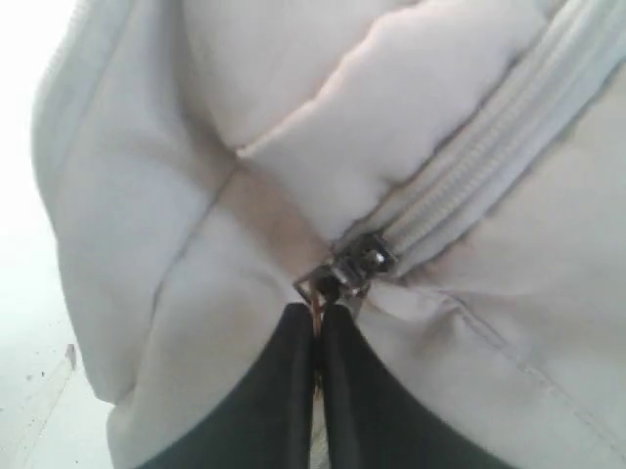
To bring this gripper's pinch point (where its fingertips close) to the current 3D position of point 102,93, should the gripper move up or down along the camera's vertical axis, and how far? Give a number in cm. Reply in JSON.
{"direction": "up", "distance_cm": 6.0}

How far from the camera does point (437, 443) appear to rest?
0.208ft

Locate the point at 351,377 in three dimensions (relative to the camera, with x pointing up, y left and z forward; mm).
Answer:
(-28, -7, 82)

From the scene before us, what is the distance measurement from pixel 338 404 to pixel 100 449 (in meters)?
0.222

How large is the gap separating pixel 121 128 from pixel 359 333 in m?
0.069

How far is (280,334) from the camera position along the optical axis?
9.8cm

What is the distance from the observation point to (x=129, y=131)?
0.110 metres

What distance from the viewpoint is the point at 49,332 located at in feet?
0.928

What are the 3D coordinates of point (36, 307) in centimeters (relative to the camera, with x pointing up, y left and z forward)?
(-5.6, 16.5, 29.3)

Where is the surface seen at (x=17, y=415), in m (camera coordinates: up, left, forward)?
(-0.110, 0.161, 0.266)

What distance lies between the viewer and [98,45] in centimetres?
10.2

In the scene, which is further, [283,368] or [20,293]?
[20,293]

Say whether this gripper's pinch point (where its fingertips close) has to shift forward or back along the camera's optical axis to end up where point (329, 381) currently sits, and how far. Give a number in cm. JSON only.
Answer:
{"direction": "back", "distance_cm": 3.5}

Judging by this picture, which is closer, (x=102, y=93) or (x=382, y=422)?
(x=382, y=422)

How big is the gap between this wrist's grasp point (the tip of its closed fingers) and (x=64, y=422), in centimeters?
20.5

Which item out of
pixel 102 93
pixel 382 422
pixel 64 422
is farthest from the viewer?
pixel 64 422

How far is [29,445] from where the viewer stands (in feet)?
0.841

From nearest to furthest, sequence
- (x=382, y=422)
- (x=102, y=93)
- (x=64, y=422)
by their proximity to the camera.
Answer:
(x=382, y=422)
(x=102, y=93)
(x=64, y=422)

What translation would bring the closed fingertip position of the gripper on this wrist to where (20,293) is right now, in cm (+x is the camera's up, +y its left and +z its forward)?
(-1.6, 18.2, 18.2)

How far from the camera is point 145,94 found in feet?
0.353

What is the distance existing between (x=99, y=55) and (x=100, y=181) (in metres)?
0.029

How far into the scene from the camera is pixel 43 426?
25.9 cm

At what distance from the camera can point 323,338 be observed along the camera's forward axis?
0.321ft

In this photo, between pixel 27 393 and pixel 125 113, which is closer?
pixel 125 113

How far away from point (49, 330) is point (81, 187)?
0.208 metres

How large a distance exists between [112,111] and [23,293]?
0.805ft
